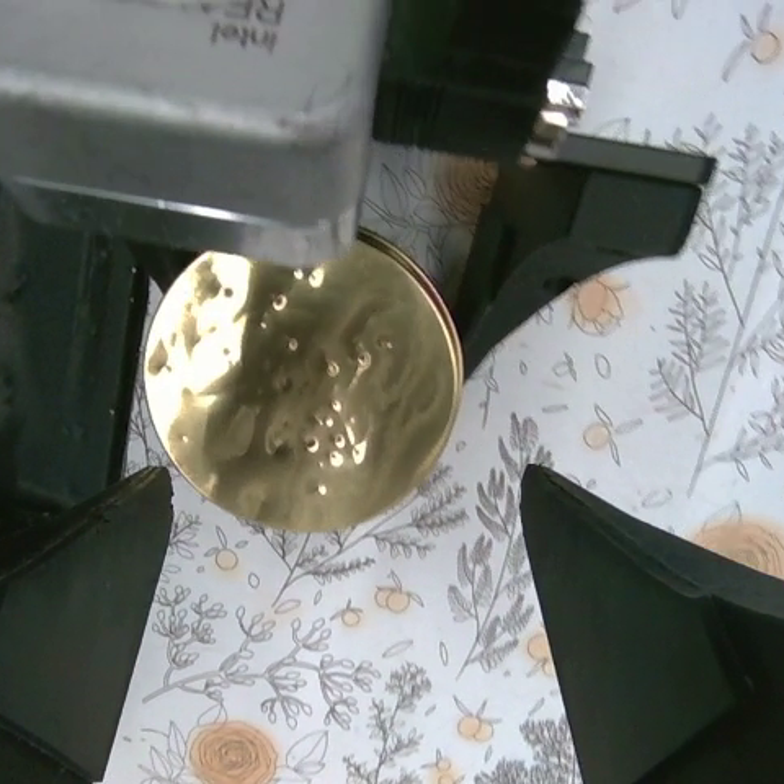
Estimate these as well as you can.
the lid at pixel (x=302, y=384) left/right of gripper:
left
